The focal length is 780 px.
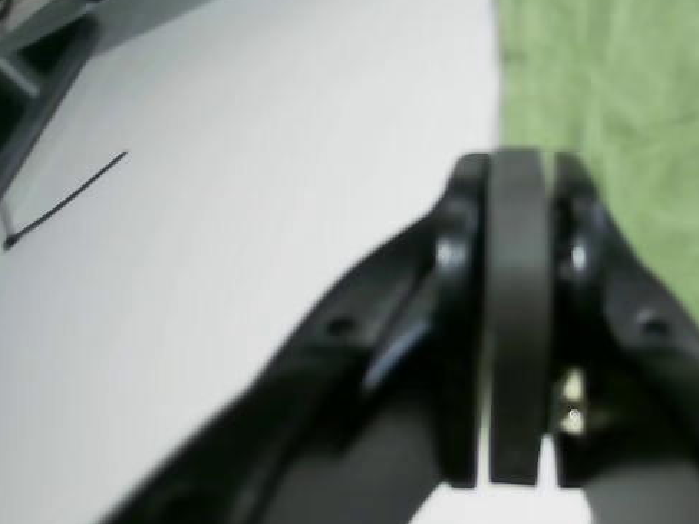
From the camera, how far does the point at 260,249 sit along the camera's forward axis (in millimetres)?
401

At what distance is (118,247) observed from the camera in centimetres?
49.3

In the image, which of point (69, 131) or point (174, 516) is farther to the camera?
point (69, 131)

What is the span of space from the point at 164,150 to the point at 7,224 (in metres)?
0.147

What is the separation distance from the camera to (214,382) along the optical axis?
35.5cm

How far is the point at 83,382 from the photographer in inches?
16.62

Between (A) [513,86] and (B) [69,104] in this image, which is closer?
(A) [513,86]

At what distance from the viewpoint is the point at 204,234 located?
17.42 inches

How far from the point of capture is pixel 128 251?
48.3 centimetres

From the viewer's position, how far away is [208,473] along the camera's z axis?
0.068 metres

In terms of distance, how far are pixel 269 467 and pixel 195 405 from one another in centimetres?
29.5

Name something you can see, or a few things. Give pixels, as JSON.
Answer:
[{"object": "thin black cable tie", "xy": [68, 200]}]

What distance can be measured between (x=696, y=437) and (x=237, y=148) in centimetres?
43.7

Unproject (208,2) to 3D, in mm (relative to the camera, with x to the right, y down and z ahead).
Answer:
(-110, -213, 679)

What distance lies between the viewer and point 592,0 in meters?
0.358

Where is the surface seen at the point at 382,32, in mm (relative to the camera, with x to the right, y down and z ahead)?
(21, -136, 467)

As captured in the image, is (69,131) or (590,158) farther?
(69,131)

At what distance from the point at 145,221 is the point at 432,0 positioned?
8.38 inches
